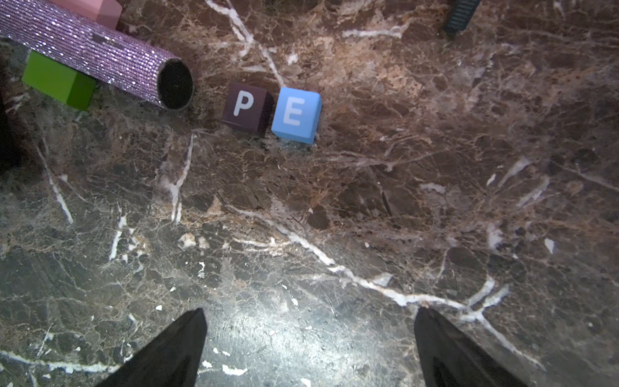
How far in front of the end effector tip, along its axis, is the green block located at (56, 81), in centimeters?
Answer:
14.1 cm.
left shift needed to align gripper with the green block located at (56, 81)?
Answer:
Yep.
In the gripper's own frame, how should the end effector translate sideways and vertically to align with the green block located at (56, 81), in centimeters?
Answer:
Left by 21.3 cm, then up by 8.9 cm.
